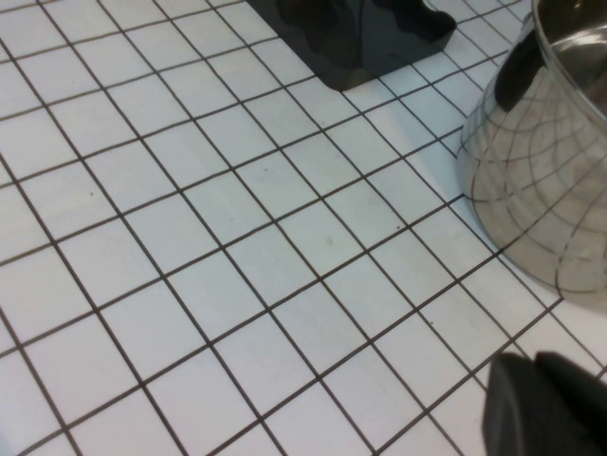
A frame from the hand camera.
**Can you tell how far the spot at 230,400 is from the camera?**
~30.4 cm

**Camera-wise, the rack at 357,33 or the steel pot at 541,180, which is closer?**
the steel pot

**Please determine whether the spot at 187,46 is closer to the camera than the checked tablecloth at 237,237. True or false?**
false

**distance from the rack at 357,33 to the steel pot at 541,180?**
~20.5 cm

